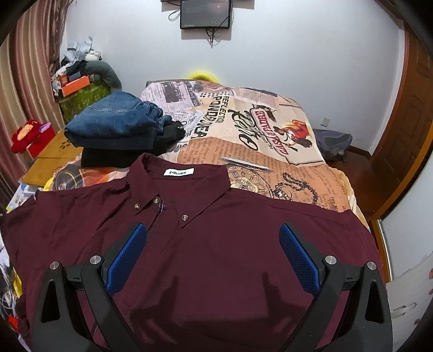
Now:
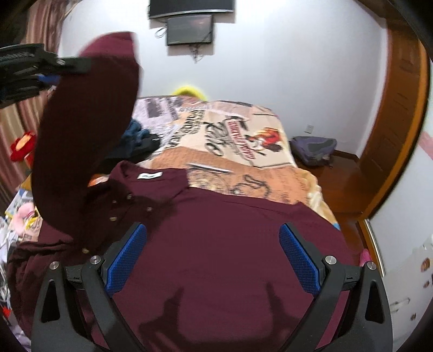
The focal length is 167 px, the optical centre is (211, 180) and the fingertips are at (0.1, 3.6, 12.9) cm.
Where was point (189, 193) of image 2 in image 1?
[233, 197]
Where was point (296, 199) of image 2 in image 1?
[343, 206]
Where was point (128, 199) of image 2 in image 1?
[154, 201]
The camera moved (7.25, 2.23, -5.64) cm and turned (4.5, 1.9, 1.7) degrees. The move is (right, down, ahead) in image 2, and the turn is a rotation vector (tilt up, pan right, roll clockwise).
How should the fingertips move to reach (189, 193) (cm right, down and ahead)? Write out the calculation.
Match in image 1: (233, 197)
Lens distortion: small
Without the rotation = (233, 197) rotated by (-4.5, -1.9, -1.7) degrees = (228, 210)
Disparity in x = 228 − 189 = 39 px
Pixels from centre = 228 − 211 = 17 px
Depth = (focal length × move right − pixels from centre × move ahead) ÷ disparity = (167 × 7.25 − 17 × (-5.64)) ÷ 39 = (1210.75 − (-95.88)) ÷ 39 = 1306.63 ÷ 39 = 33.5 cm
Right of the camera ≈ -4.4 cm
Down from the camera ≈ 2.8 cm
Offset = (right, down, depth) − fingertips = (-4.4, 2.8, 33.5) − (0.1, 3.6, 12.9) = (-4.5, -0.8, 20.6) cm
Between the fingers? no
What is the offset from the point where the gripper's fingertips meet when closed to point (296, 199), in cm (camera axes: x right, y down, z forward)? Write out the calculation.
Match in image 1: (343, 206)
Lens distortion: too large to triangulate
Depth ≈ 31.2 cm
Right of the camera ≈ 17.5 cm
Down from the camera ≈ 4.1 cm
Offset = (right, down, depth) − fingertips = (17.5, 4.1, 31.2) − (0.1, 3.6, 12.9) = (17.4, 0.5, 18.3) cm
Between the fingers? no
